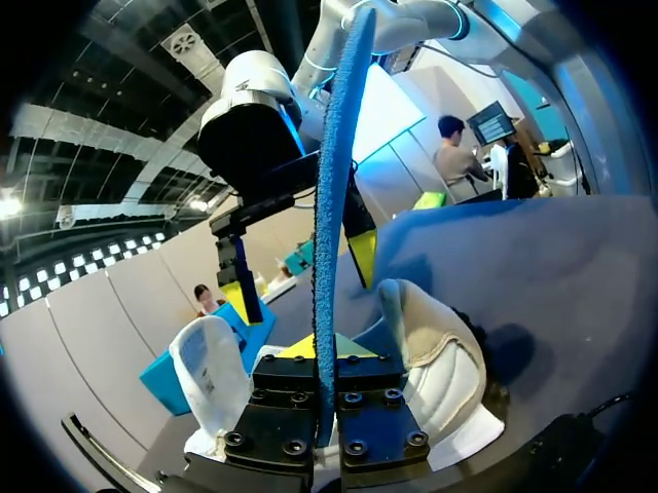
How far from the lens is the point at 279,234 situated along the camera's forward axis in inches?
95.36

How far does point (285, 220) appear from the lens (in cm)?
237.8

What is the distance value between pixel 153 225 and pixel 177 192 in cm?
135.4

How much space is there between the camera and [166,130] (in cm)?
296.9

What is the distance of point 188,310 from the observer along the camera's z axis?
76.78 inches

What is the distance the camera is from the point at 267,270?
2.53 metres

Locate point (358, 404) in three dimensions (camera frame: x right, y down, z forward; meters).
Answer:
(0.011, 0.052, 0.061)

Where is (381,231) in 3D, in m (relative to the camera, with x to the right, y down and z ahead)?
(0.228, -0.084, 0.887)

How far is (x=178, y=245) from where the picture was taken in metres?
2.13

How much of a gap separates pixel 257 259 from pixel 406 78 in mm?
2815

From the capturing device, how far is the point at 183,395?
32.4 centimetres

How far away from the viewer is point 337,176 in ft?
0.20

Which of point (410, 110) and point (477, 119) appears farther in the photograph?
point (477, 119)

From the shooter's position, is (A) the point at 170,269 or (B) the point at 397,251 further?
(A) the point at 170,269

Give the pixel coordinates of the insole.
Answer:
(331, 227)

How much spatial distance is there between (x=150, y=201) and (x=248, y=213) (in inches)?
259.30

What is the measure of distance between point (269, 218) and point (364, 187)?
3.617 ft

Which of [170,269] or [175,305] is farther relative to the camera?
[170,269]
